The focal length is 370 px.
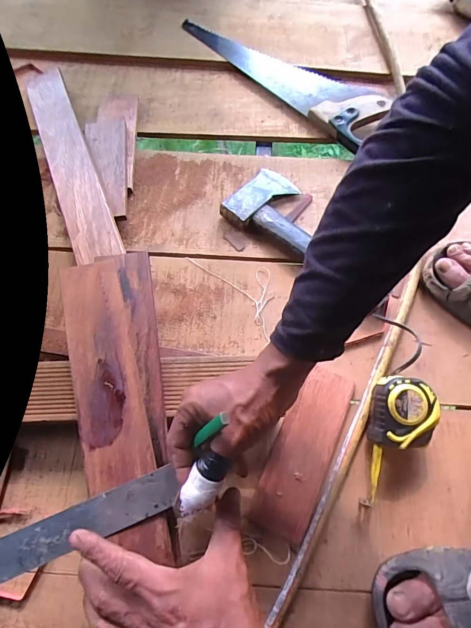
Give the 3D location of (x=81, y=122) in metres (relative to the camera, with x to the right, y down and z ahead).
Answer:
(-0.266, -0.329, 0.645)

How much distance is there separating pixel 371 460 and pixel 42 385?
1.256ft

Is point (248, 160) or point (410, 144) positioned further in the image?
point (248, 160)

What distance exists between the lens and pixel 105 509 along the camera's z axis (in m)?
0.342

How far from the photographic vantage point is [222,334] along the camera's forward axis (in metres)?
0.496

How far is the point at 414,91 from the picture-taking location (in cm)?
23.3

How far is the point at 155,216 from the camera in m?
0.565

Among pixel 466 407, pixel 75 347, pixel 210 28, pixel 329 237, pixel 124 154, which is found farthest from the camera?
pixel 210 28

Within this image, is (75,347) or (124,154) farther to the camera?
(124,154)

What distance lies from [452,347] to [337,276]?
30.9cm

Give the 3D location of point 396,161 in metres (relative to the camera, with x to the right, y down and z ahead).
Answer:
(0.101, -0.096, 0.236)

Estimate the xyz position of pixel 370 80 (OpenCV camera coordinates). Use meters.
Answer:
(0.242, -0.417, 0.670)

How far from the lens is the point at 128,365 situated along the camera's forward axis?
399 millimetres

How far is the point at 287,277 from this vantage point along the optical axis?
538mm

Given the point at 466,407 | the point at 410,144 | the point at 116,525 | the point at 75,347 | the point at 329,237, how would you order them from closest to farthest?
1. the point at 410,144
2. the point at 329,237
3. the point at 116,525
4. the point at 75,347
5. the point at 466,407

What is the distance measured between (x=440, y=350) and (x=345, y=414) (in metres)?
0.161

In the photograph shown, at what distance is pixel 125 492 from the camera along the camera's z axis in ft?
1.133

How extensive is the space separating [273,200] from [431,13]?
0.560 meters

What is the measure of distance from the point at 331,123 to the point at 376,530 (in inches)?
23.00

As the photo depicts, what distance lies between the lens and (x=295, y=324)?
298 mm

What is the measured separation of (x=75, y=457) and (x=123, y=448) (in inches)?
4.24

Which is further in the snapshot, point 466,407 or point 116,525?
point 466,407

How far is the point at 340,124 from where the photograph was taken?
61.1 centimetres
